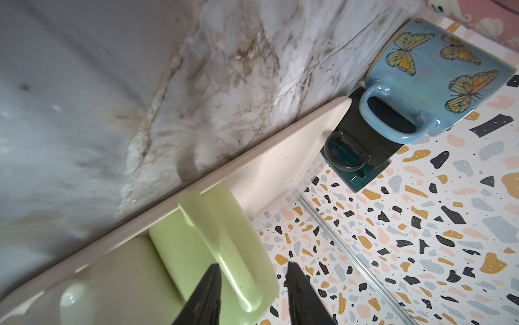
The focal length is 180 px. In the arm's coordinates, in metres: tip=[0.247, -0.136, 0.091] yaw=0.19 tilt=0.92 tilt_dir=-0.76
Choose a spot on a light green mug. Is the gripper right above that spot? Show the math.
Light green mug: pixel (180, 253)
Spot straight below the gripper: (175, 154)
Error right in the image ≈ -0.039 m (as if seen from straight overhead; perspective puts the point's pixel right of the landing spot)
Error up in the image ≈ -0.048 m
Image right, in the arm's axes = (cos(yaw), sin(yaw)) = (cos(0.19), sin(0.19)) = (0.982, 0.189)
Image up, in the arm's axes = (-sin(yaw), cos(yaw)) = (-0.189, 0.982)
Move = error right × image right + error up × image up = -0.039 × (0.982, 0.189) + (-0.048) × (-0.189, 0.982) = (-0.029, -0.055) m
Target = tip + move = (0.247, -0.136) + (-0.029, -0.055) = (0.218, -0.191) m
Length of the move = √((-0.029)² + (-0.055)²) = 0.062 m
Lined up (within 0.02 m)? 0.062 ≥ 0.02, so no
